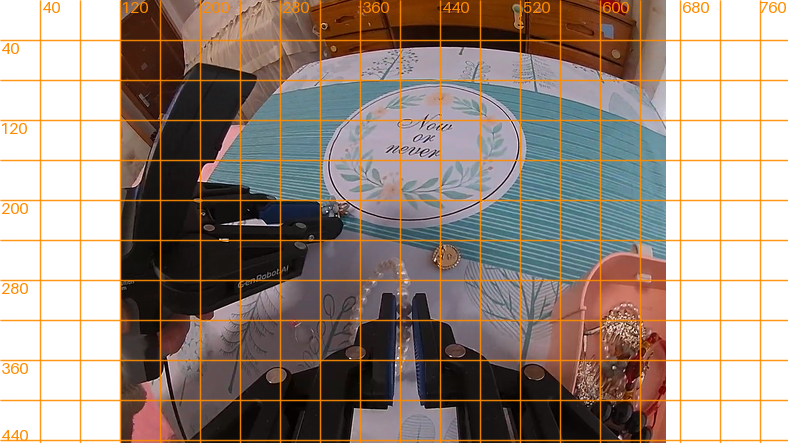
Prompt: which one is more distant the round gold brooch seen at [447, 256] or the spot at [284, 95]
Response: spot at [284, 95]

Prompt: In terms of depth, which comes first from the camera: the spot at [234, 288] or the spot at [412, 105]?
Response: spot at [234, 288]

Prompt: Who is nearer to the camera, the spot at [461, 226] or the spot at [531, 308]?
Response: spot at [531, 308]

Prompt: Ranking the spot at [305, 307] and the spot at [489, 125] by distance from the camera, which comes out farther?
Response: spot at [489, 125]

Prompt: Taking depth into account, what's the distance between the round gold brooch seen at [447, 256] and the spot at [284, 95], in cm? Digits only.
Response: 41.4

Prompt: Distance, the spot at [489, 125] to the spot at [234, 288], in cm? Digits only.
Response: 25.0

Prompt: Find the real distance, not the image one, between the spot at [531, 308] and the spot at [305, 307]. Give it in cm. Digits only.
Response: 16.6

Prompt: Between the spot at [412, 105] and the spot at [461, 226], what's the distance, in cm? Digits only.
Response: 16.8

